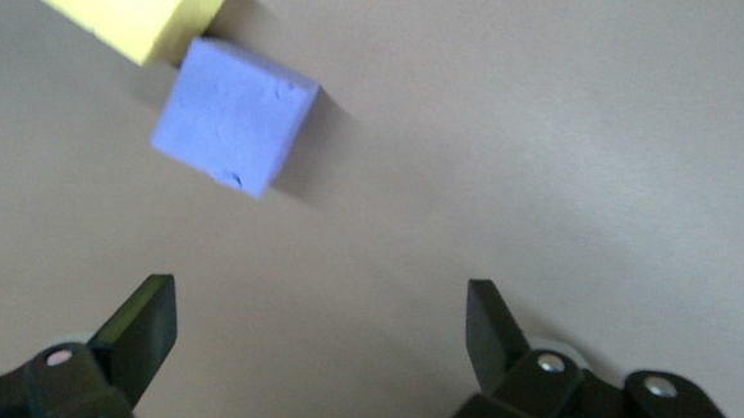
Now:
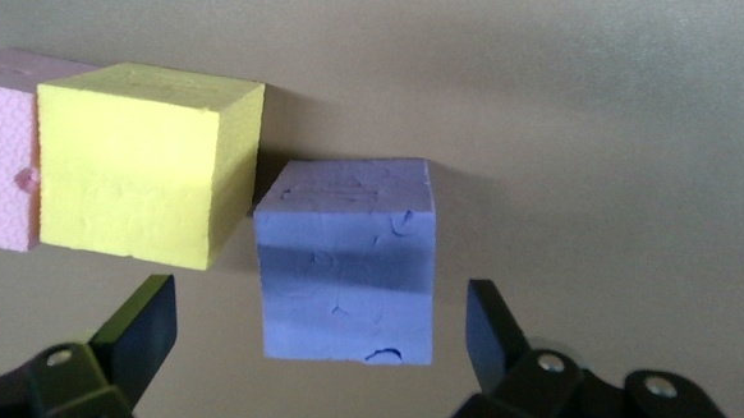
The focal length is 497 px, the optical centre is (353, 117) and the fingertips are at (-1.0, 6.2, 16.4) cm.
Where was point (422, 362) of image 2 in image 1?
[253, 195]
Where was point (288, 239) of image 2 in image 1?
[205, 67]
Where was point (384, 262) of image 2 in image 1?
[260, 113]
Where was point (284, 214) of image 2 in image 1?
[211, 49]
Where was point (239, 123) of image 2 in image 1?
out of view
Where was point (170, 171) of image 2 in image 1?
out of view
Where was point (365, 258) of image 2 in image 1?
[249, 105]
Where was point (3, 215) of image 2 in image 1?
out of view
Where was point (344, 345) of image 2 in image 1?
[206, 159]
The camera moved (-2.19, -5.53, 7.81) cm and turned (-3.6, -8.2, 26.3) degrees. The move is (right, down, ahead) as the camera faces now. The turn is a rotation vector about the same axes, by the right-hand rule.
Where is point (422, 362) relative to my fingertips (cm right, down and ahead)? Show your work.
Same point in image 1: (253, 195)
Lens distortion: small
Corrected for the turn = (253, 195) rotated by (3.6, 8.2, -26.3) degrees = (360, 183)
Parallax in y = 183 - 362 = -179 px
Pixels from centre = 183 - 117 = 66 px
Depth = (focal length * move down - pixels from centre * move ahead) / parallax = (497 * (-5.53) - 66 * 7.81) / (-179) = (-2748.41 - 515.46) / (-179) = -3263.87 / (-179) = 18.2 cm
Right of the camera = (x - centre x) * depth / focal length = (422 - 353) * 18.2 / 497 = 2.5 cm
Down from the camera = (y - centre y) * depth / focal length = (362 - 117) * 18.2 / 497 = 9.0 cm
Offset = (right, down, depth) - fingertips = (2.5, 9.0, 18.2) - (-1.0, 6.2, 16.4) = (3.5, 2.8, 1.8) cm
Would the fingertips close on that exact spot? no
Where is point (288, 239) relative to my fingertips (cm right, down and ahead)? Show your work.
Same point in image 1: (205, 67)
Lens distortion: small
Corrected for the turn = (205, 67) rotated by (3.6, 8.2, -26.3) degrees = (264, 92)
Parallax in y = 92 - 239 = -147 px
Pixels from centre = 92 - 117 = -25 px
Depth = (focal length * move down - pixels from centre * move ahead) / parallax = (497 * (-5.53) - (-25) * 7.81) / (-147) = (-2748.41 - (-195.25)) / (-147) = -2553.16 / (-147) = 17.4 cm
Right of the camera = (x - centre x) * depth / focal length = (288 - 353) * 17.4 / 497 = -2.3 cm
Down from the camera = (y - centre y) * depth / focal length = (239 - 117) * 17.4 / 497 = 4.3 cm
Offset = (right, down, depth) - fingertips = (-2.3, 4.3, 17.4) - (-1.0, 6.2, 16.4) = (-1.3, -1.9, 1.0) cm
Would the fingertips close on that exact spot? no
